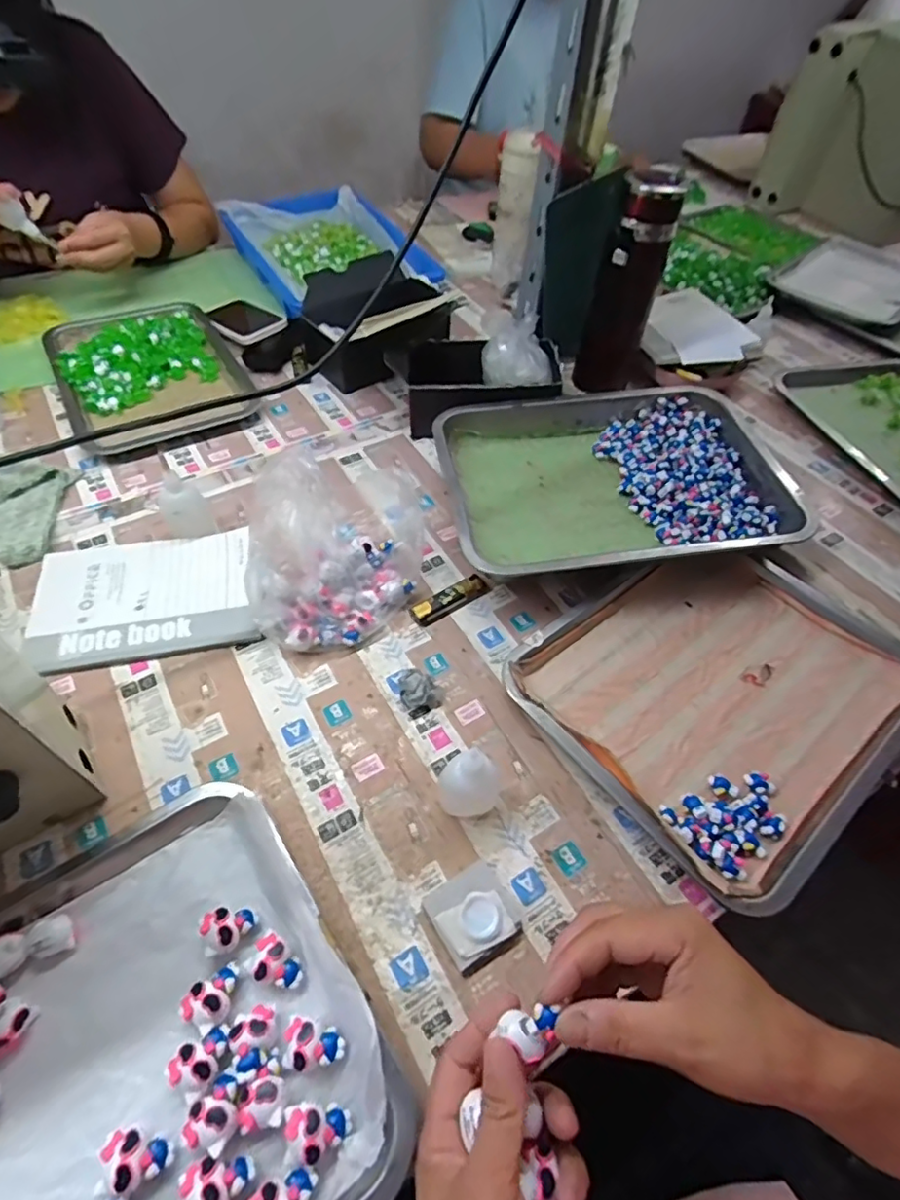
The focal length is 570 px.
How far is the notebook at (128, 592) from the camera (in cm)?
53.7
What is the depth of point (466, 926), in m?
0.378
